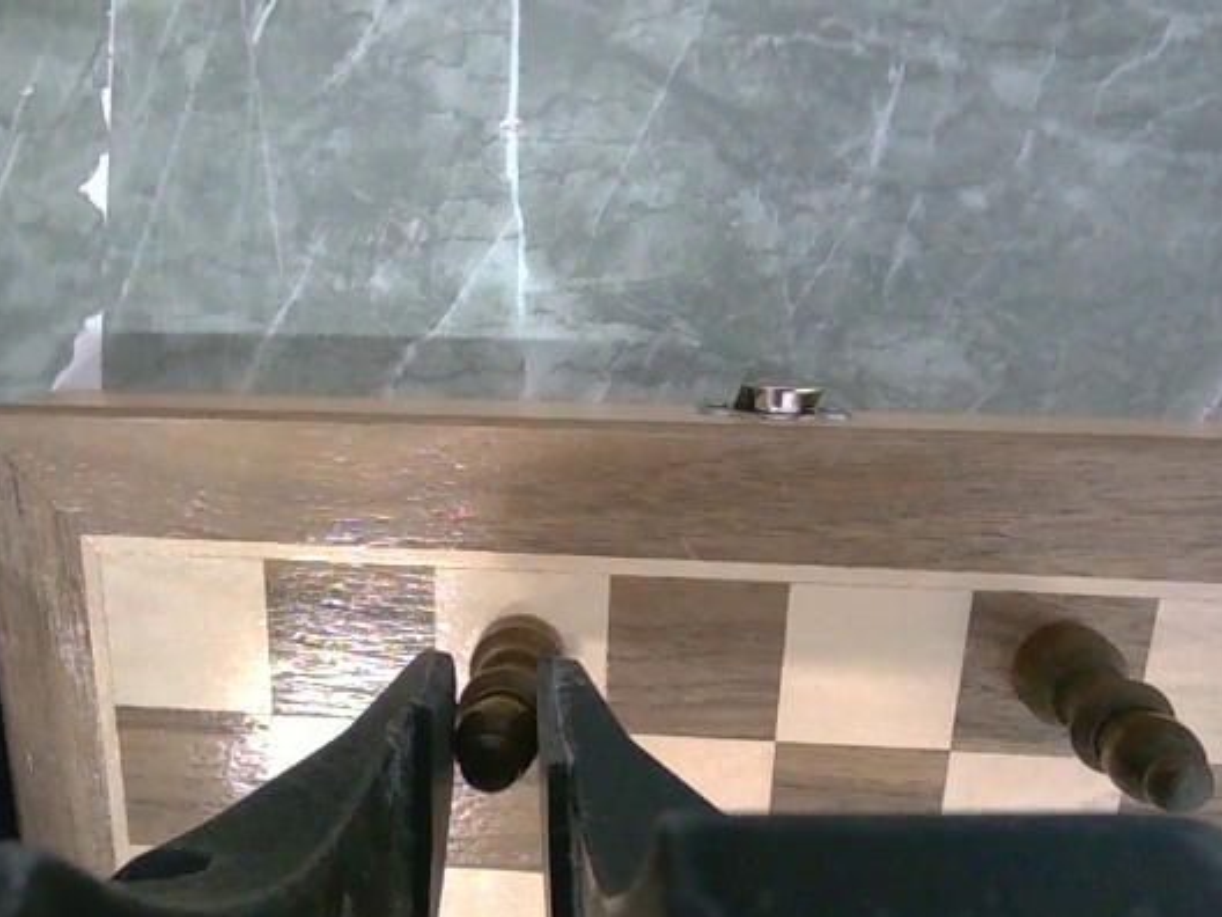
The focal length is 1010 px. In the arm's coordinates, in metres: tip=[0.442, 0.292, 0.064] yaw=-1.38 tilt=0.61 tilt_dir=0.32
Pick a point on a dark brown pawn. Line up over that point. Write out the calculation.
Dark brown pawn: pixel (494, 742)
Going straight down, the gripper lands at: (513, 633)
Gap right in the image ≈ 0.000 m
Gap up in the image ≈ -0.008 m
Image right, in the arm's axes = (cos(yaw), sin(yaw)) = (cos(-1.38), sin(-1.38)) = (0.190, -0.982)
Image up, in the arm's axes = (-sin(yaw), cos(yaw)) = (0.982, 0.190)
Move = gap right × image right + gap up × image up = 0.000 × (0.190, -0.982) + (-0.008) × (0.982, 0.190) = (-0.008, -0.002) m
Goal = tip + move = (0.442, 0.292) + (-0.008, -0.002) = (0.434, 0.290) m
Distance to move = √((-0.008)² + (-0.002)²) = 0.008 m
Lined up before moving (within 0.02 m)? 0.008 < 0.02, so yes
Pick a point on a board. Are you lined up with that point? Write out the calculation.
Board: pixel (801, 672)
Going straight down, the gripper lands at: (513, 633)
Gap right in the image ≈ 0.050 m
Gap up in the image ≈ -0.010 m
Image right, in the arm's axes = (cos(yaw), sin(yaw)) = (cos(-1.38), sin(-1.38)) = (0.190, -0.982)
Image up, in the arm's axes = (-sin(yaw), cos(yaw)) = (0.982, 0.190)
Move = gap right × image right + gap up × image up = 0.050 × (0.190, -0.982) + (-0.010) × (0.982, 0.190) = (0.000, -0.051) m
Goal = tip + move = (0.442, 0.292) + (0.000, -0.051) = (0.442, 0.241) m
Distance to move = √(0.000² + (-0.051)²) = 0.051 m
Lined up (within 0.02 m)? 0.051 ≥ 0.02, so no
